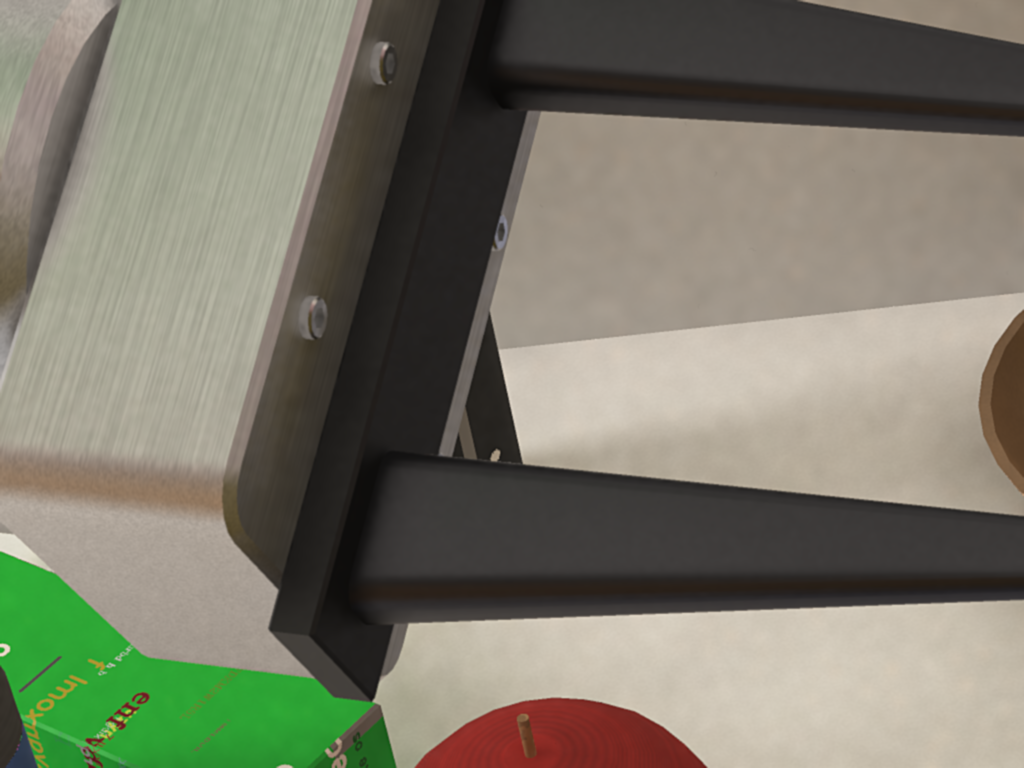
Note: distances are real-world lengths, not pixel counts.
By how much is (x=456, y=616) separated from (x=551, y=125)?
55.9cm

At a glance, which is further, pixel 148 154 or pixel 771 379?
pixel 771 379

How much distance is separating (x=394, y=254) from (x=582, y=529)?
4.2cm

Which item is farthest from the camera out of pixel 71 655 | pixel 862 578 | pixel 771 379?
pixel 771 379

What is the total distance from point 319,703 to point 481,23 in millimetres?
421

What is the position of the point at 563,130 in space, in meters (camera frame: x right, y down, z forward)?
(0.014, -0.068, 0.977)

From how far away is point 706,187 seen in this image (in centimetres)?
98.5

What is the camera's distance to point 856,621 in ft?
2.952

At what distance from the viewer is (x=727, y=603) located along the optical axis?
0.415 meters

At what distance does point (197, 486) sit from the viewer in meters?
0.411

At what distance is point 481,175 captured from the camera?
1.488 ft

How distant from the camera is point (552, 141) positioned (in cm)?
98.0

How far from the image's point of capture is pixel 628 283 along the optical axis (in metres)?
1.005

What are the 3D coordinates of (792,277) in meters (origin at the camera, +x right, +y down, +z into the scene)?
(0.077, -0.029, 1.001)

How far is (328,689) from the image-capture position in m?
0.436

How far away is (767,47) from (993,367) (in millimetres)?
480

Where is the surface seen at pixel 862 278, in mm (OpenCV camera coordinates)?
(96, -29, 1000)

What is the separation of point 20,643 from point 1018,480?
9.63 inches

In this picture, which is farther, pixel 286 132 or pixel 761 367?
pixel 761 367

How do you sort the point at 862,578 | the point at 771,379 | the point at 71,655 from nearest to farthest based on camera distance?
the point at 862,578
the point at 71,655
the point at 771,379

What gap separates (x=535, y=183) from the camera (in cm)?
98.8

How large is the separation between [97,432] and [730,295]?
1.965 ft
